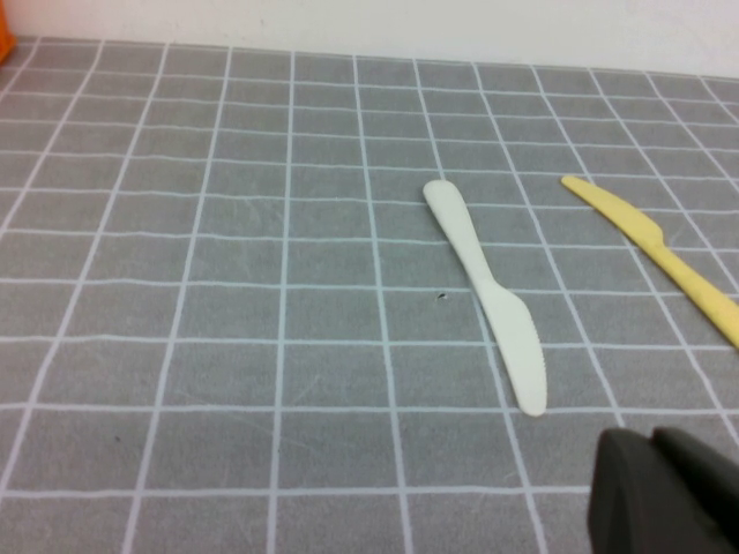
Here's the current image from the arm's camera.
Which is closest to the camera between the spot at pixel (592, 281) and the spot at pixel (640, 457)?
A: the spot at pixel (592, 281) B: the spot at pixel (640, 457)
B
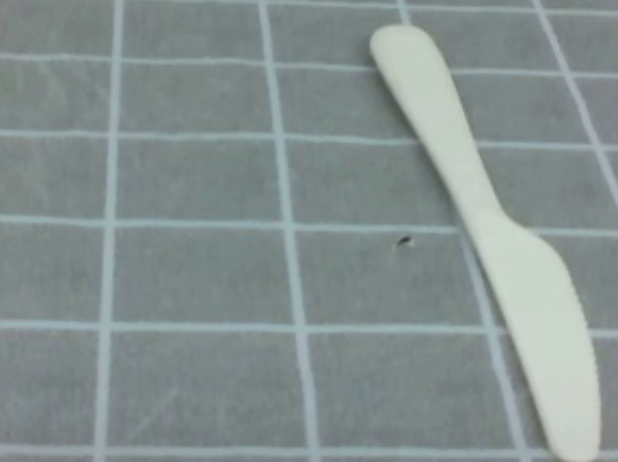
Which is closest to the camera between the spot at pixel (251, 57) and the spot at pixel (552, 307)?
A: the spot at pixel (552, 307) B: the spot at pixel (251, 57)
A
